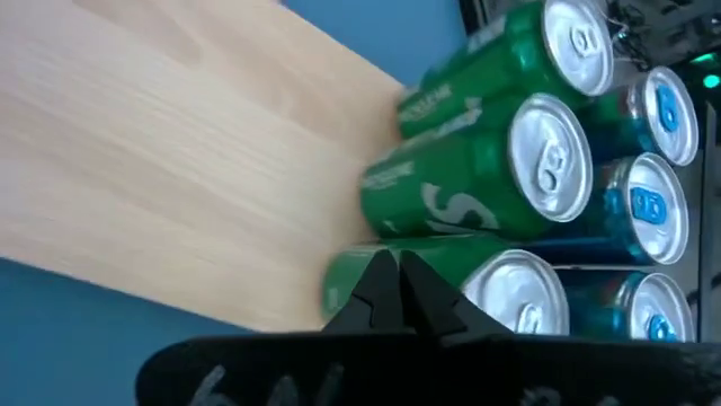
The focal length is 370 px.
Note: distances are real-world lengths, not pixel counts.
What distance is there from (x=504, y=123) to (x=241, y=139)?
141 mm

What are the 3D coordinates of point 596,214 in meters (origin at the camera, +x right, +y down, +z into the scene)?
(0.103, 0.004, 0.161)

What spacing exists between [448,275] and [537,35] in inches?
4.70

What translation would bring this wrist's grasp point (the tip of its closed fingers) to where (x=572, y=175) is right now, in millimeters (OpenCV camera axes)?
(77, -31, 44)

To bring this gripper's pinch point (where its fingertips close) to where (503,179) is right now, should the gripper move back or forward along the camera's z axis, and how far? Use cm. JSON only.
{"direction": "forward", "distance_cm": 3.1}

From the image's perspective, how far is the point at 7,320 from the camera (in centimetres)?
16.4

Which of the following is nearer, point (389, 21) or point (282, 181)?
point (282, 181)

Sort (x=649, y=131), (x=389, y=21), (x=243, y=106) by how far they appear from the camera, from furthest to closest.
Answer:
(x=389, y=21) > (x=243, y=106) > (x=649, y=131)

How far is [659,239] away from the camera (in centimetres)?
16.0

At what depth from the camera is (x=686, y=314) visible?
161 millimetres

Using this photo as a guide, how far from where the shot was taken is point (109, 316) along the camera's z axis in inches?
7.14

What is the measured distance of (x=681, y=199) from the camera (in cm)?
17.3

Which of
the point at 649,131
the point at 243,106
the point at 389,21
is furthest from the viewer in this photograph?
the point at 389,21

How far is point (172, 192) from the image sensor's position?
0.187 meters

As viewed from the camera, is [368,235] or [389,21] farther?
[389,21]

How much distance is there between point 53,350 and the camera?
0.554 feet

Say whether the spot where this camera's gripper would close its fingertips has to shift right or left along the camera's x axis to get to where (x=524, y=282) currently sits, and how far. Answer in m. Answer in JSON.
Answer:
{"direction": "right", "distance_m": 0.041}

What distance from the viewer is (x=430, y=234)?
0.185 m

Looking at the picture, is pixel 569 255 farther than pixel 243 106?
No

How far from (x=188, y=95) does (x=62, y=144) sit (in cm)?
6.3

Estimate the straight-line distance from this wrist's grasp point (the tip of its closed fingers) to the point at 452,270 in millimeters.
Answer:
26

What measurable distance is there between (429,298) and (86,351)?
18.5 cm

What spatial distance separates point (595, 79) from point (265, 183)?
180mm

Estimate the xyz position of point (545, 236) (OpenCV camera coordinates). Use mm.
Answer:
(92, 16, 185)

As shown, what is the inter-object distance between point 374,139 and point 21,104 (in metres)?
0.184

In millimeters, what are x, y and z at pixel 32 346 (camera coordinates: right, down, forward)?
(-153, 65, 166)

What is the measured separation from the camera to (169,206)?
0.607 ft
